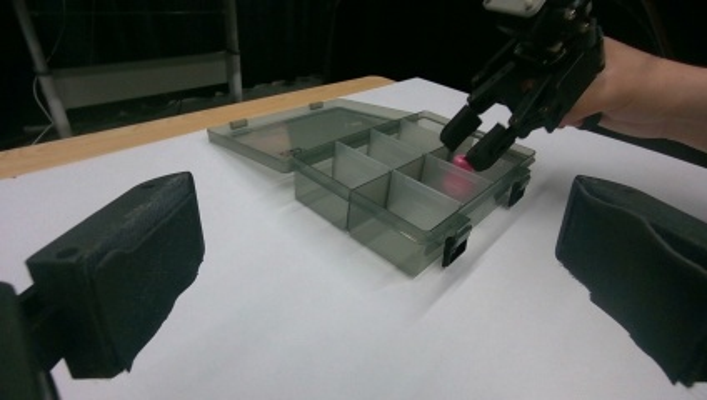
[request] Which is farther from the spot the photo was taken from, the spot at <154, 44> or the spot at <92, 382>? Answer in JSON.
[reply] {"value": "spot at <154, 44>"}
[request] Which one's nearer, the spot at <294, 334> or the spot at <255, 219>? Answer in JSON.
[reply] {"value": "spot at <294, 334>"}
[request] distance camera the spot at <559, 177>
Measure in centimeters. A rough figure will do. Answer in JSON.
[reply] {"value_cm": 40}
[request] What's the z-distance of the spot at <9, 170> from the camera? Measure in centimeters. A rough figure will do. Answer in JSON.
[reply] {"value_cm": 33}
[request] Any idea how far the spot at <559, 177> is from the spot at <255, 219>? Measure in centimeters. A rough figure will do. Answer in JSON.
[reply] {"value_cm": 33}
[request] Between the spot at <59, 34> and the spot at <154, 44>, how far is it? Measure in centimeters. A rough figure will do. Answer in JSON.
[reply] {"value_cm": 40}
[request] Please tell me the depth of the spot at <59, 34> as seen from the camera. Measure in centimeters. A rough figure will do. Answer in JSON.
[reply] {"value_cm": 157}
